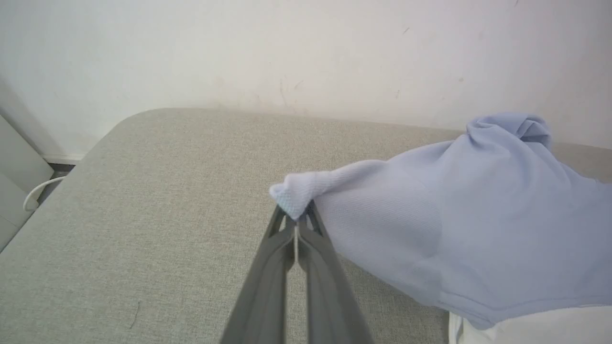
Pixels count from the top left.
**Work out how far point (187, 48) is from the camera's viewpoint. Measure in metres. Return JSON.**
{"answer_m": 0.50}

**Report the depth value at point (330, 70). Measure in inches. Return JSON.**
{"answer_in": 20}

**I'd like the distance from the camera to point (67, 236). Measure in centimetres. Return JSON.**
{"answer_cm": 26}

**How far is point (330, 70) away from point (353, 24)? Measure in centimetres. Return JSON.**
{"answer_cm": 10}

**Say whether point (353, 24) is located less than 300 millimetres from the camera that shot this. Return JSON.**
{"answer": false}

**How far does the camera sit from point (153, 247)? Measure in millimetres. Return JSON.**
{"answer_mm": 243}

